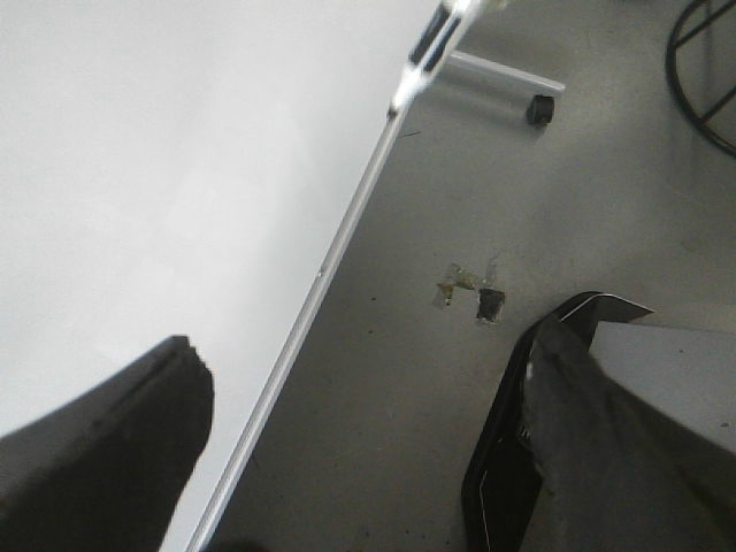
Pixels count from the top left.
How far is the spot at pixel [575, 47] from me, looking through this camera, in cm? Around 124.0 cm
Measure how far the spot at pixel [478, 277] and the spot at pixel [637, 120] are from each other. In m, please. Around 0.478 m
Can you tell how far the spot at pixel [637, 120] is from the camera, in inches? Around 46.7 in
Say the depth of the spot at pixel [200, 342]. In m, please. Around 0.392 m
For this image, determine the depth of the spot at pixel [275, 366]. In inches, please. Around 17.8 in
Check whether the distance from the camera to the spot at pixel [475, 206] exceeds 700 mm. Yep
